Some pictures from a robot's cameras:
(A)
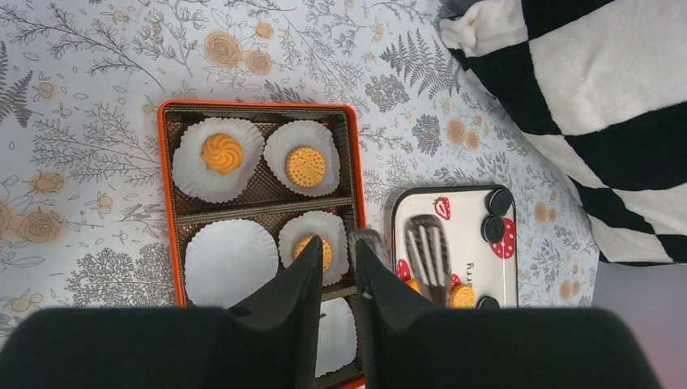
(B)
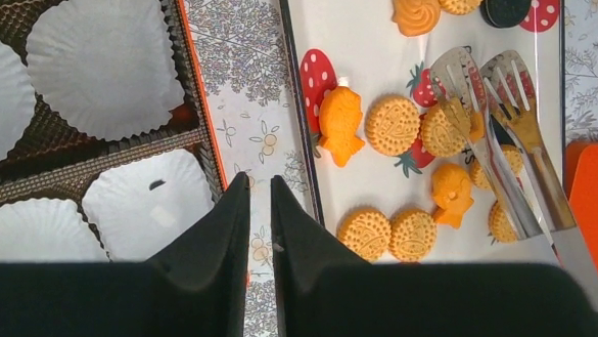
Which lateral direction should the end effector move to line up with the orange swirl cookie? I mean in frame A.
left
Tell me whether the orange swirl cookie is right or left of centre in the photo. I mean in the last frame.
right
